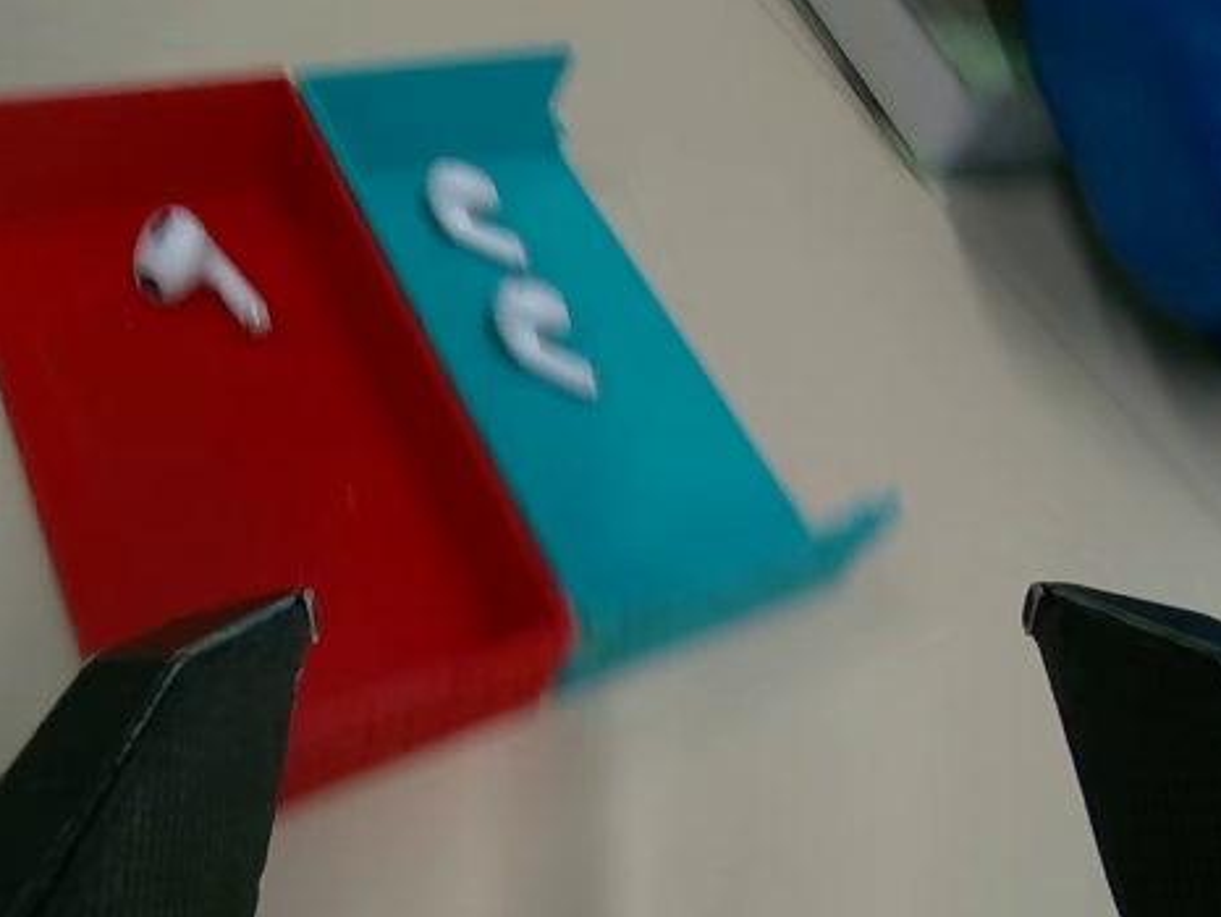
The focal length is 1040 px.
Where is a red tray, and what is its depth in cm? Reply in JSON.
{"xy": [213, 465], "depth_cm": 21.6}
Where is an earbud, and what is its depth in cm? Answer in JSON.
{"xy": [462, 195], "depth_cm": 26.9}
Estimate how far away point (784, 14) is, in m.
0.380
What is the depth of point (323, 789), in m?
0.187
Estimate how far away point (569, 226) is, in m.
0.285
